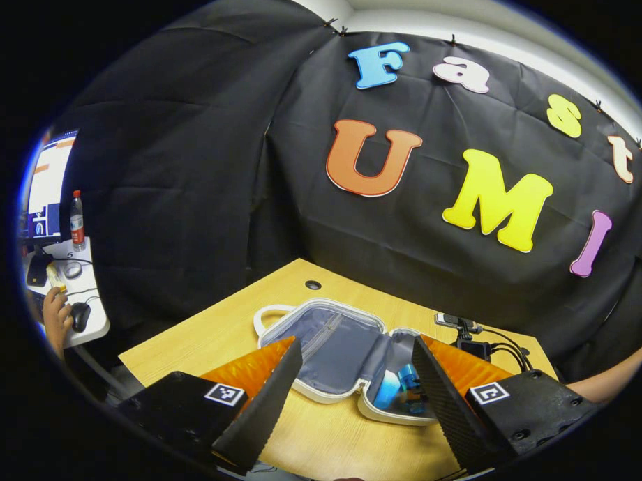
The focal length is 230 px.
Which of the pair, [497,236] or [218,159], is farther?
[218,159]

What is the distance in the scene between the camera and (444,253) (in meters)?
0.614

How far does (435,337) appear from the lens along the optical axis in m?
0.509

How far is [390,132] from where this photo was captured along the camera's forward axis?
632mm

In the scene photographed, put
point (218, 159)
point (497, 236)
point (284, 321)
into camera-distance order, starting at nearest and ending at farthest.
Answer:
point (284, 321)
point (497, 236)
point (218, 159)

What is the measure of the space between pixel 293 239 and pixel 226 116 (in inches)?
24.19

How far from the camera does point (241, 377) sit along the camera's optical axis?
0.284 ft

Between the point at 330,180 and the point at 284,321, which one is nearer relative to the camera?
the point at 284,321

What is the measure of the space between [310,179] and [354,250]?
325 millimetres

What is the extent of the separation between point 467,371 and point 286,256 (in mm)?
827

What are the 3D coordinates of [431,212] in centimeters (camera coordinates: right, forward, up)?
(33.9, 61.7, 10.0)

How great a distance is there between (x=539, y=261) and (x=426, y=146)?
589 millimetres

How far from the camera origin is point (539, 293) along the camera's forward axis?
469 mm

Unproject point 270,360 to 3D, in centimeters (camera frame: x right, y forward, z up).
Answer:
(-3.3, 10.9, -7.7)

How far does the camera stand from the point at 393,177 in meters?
0.656

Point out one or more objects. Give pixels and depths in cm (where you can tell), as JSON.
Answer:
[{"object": "small stand", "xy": [457, 320]}, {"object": "wooden table", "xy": [209, 341], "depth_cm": 33.9}, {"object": "tube", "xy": [386, 389], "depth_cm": 29.2}, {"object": "drink bottle", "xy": [77, 219]}, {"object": "white suitcase", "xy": [334, 396], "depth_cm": 24.5}, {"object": "side desk", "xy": [80, 294]}]

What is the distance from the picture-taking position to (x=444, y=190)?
0.589 metres

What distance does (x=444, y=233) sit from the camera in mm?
606
